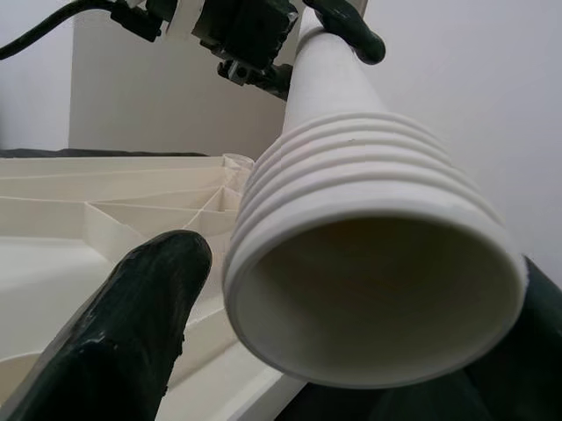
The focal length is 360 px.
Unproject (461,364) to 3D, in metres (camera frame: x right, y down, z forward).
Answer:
(0.031, 0.027, 0.060)

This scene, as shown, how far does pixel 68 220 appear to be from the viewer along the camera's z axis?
0.305 m

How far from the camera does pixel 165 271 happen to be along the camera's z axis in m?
0.074

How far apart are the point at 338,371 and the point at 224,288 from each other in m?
0.028

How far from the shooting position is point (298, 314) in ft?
0.247

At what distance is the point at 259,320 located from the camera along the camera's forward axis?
6.9 cm

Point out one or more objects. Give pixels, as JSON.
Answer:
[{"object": "threads", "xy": [370, 264]}]

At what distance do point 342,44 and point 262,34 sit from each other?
58 millimetres

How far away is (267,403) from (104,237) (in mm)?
202

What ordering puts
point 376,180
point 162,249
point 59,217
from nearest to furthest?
point 376,180 → point 162,249 → point 59,217

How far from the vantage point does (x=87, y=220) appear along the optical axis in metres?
0.308

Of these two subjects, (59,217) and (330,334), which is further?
(59,217)

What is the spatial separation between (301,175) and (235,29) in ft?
0.511

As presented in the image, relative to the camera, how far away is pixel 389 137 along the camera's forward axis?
0.213 feet

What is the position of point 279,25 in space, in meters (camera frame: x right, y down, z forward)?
(0.000, -0.098, 0.191)

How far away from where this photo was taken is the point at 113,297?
63mm

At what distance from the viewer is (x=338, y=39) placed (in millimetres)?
171

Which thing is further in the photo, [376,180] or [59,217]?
[59,217]
